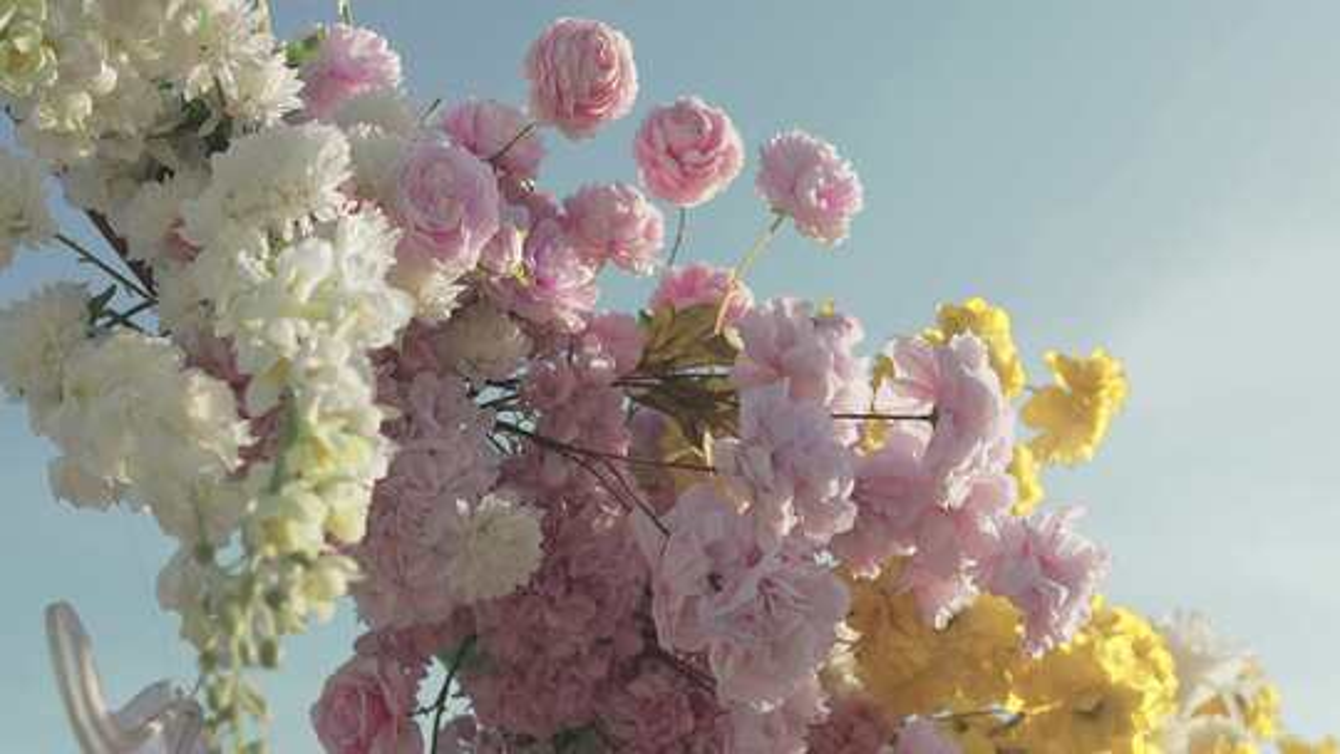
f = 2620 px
[INFO] depth reading for the flower stem at (748,264) (feet): 4.5
[INFO] more distant of the spot at pixel (284,293) / the pink flower at (740,601): pink flower at (740,601)
[INFO] estimated depth of the thin branch at (601,455) (feet): 4.3
[INFO] the white carnation at (147,425) depth (feet): 3.6
